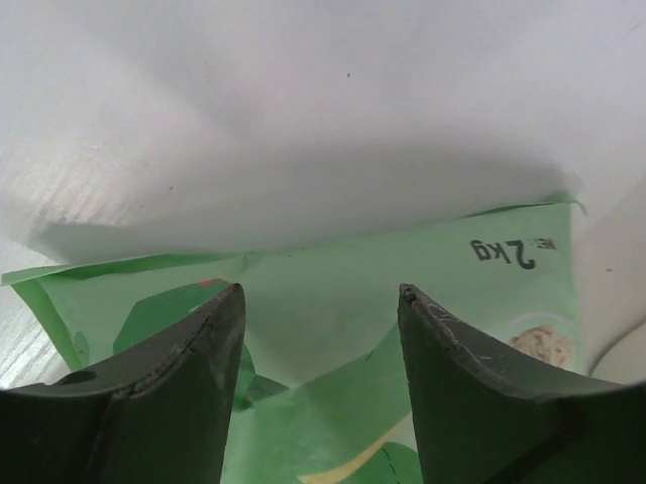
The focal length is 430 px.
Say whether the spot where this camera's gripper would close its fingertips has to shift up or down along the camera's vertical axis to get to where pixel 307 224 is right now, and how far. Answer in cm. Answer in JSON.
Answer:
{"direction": "up", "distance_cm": 2.7}

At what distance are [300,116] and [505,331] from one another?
120 mm

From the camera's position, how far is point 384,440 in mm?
152

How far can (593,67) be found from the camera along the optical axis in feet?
0.657

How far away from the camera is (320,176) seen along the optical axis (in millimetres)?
199

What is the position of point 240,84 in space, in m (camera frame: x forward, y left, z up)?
(0.174, 0.033, 0.063)

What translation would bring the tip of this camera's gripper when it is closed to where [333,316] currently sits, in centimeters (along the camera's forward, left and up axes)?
(0.7, -0.5, -0.8)

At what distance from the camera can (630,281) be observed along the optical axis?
0.274m

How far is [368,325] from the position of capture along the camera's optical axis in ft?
0.516

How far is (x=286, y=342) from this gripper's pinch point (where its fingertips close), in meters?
0.022

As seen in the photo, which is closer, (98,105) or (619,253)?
(98,105)

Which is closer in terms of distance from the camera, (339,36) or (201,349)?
(201,349)

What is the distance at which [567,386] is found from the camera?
63 millimetres

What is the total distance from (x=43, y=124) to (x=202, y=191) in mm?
64

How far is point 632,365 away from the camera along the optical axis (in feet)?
0.903

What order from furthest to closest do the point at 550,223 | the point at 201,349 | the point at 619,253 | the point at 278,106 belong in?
the point at 619,253
the point at 550,223
the point at 278,106
the point at 201,349

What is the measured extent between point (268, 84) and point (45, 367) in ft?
0.585

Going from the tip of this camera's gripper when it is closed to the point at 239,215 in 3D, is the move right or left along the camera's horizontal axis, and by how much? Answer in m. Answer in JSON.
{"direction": "left", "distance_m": 0.038}

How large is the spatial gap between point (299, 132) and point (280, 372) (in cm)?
10.0

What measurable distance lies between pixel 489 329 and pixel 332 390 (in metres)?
0.064

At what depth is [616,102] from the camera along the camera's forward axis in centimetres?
21.2

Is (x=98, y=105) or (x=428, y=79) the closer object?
(x=98, y=105)

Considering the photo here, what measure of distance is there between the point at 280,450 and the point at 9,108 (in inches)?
6.36

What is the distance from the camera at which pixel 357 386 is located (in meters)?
0.153

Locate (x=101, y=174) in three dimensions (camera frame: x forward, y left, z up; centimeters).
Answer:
(18.0, 9.2, 2.8)

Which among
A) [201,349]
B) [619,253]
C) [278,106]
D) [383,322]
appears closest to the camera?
[201,349]

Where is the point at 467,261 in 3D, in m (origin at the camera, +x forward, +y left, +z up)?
(0.172, -0.057, -0.008)
